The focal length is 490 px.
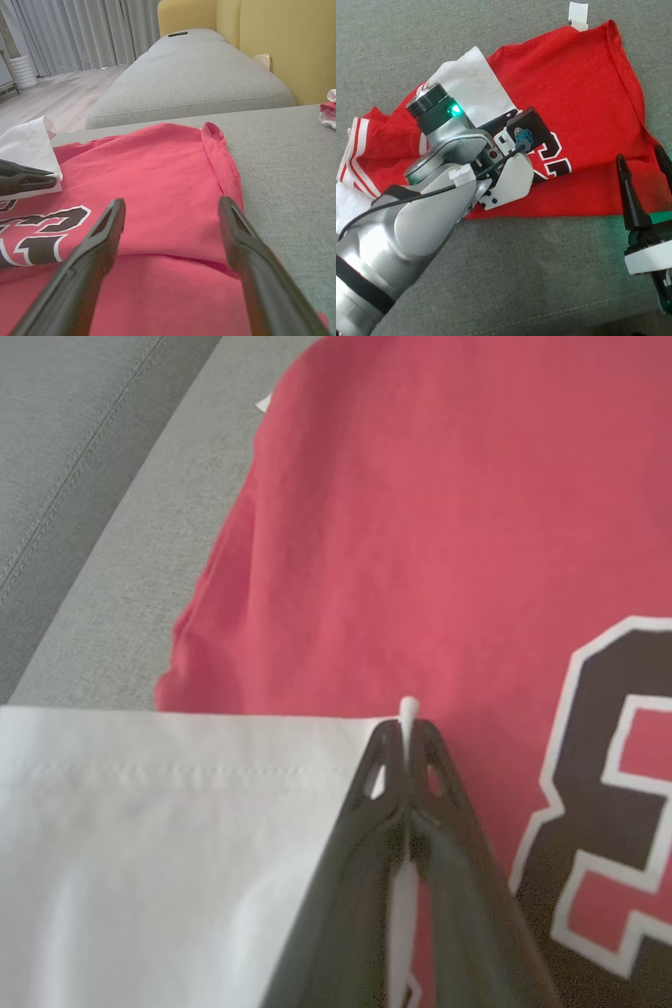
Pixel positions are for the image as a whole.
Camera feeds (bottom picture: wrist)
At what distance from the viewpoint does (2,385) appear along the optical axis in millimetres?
497

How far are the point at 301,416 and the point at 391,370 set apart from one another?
0.116ft

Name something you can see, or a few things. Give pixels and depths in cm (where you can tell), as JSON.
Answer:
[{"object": "red cloth", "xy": [514, 513], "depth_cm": 11.9}, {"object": "white sleeve", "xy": [166, 831]}]

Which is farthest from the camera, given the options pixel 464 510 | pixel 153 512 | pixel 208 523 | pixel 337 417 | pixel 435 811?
pixel 153 512

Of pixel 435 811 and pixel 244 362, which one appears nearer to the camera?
pixel 435 811

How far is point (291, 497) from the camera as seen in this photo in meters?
0.15

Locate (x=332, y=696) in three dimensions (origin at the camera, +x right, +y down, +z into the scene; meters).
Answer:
(-0.001, 0.006, 0.129)

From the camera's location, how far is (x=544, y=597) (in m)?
0.11

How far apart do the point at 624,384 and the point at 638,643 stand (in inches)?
2.75

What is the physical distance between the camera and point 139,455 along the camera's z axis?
17.26 inches

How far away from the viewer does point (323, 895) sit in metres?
0.06

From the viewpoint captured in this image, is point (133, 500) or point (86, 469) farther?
point (86, 469)

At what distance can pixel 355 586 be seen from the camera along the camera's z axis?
13.8cm

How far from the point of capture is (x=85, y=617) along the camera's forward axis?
0.25m

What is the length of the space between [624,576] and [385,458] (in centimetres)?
8.5

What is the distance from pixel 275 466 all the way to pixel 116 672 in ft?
0.35

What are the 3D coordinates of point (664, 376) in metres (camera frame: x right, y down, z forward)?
(0.079, -0.072, 0.107)

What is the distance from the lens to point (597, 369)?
119 mm
